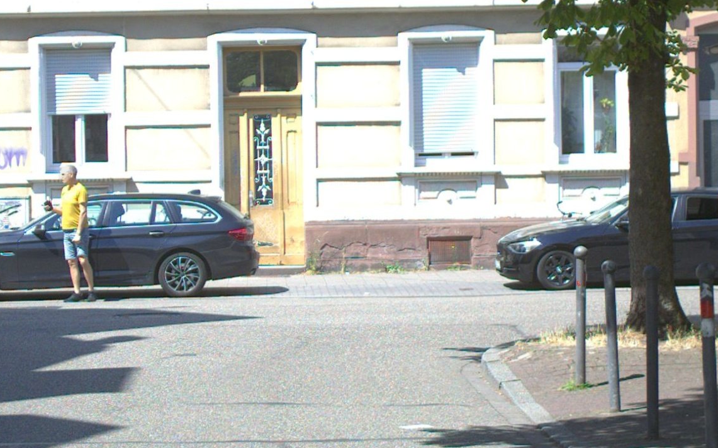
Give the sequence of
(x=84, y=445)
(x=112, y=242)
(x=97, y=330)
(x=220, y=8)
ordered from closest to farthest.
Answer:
(x=84, y=445), (x=97, y=330), (x=112, y=242), (x=220, y=8)

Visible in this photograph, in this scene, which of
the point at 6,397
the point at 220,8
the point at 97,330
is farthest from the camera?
the point at 220,8

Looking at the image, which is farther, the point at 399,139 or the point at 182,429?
the point at 399,139

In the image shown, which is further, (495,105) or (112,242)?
(495,105)

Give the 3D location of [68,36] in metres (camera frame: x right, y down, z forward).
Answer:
(-4.73, -3.04, 34.97)

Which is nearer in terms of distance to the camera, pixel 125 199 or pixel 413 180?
pixel 125 199

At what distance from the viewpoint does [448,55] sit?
35422 millimetres

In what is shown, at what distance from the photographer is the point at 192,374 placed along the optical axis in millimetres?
17551

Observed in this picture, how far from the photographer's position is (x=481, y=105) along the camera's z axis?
35445 millimetres

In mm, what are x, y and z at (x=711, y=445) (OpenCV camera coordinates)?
(2020, 1262, 12452)

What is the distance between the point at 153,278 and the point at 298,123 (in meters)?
5.96

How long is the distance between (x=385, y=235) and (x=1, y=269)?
291 inches

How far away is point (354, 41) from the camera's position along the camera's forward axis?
35.2 meters

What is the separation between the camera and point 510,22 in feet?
116

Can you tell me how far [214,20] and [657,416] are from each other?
21762mm

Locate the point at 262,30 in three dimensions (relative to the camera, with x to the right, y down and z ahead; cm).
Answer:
(-156, -314, 3505)

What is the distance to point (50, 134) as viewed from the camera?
34982 millimetres

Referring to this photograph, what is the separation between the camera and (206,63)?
3509 cm

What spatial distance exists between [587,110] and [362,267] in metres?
4.58

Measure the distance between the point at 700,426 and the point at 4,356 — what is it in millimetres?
8177

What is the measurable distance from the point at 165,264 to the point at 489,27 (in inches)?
309

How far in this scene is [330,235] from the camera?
3505 cm

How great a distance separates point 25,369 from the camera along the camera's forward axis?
18.4m
